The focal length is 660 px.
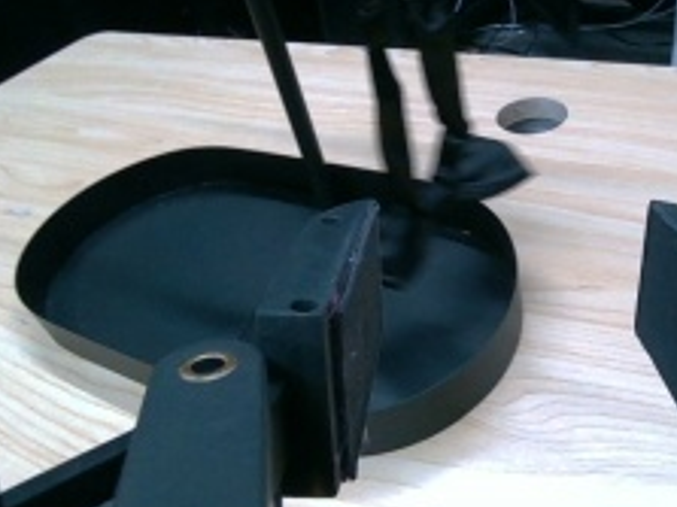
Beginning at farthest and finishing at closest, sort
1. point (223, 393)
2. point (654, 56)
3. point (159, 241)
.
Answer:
point (654, 56), point (159, 241), point (223, 393)

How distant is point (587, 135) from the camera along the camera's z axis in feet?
1.338

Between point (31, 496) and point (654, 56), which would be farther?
point (654, 56)

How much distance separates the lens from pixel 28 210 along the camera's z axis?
0.509 meters

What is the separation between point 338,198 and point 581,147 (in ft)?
0.513

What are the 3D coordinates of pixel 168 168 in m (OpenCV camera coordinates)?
(-0.110, -0.057, 0.463)

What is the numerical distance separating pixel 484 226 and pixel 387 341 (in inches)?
3.13

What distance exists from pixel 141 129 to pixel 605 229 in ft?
1.268

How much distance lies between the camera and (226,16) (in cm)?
171.4

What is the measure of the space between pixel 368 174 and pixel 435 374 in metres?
0.132

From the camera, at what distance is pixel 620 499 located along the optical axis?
0.234m

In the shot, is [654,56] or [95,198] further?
[654,56]

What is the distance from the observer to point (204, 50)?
0.670 metres

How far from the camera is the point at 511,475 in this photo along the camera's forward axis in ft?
0.831

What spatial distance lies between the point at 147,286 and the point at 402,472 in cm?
20.0

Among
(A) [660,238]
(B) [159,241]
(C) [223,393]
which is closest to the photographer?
(C) [223,393]

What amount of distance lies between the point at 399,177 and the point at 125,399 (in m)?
0.172

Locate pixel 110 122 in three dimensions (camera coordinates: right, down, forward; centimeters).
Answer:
(-18.6, -11.0, 58.9)

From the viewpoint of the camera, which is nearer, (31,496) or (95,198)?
(31,496)

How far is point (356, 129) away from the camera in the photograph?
485 millimetres

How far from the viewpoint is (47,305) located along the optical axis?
0.414m

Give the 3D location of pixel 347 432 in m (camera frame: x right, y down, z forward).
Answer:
(0.001, 0.021, 0.078)

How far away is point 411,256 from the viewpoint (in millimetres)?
295
